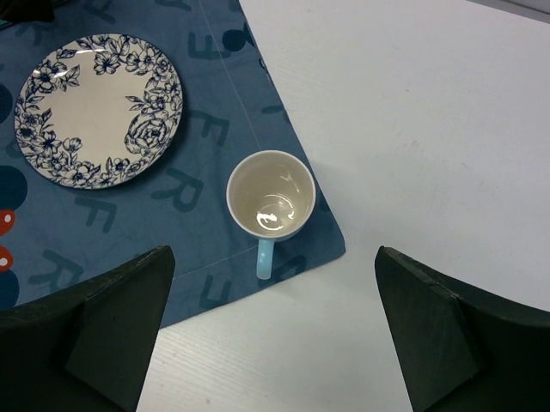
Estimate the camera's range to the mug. Approximately 408 millimetres.
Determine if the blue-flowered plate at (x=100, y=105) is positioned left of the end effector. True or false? true
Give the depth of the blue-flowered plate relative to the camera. It's 437 millimetres away.
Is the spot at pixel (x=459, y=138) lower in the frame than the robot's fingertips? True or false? False.
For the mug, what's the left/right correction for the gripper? Should be 3 millimetres left.
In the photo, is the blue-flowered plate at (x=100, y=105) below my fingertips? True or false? False.
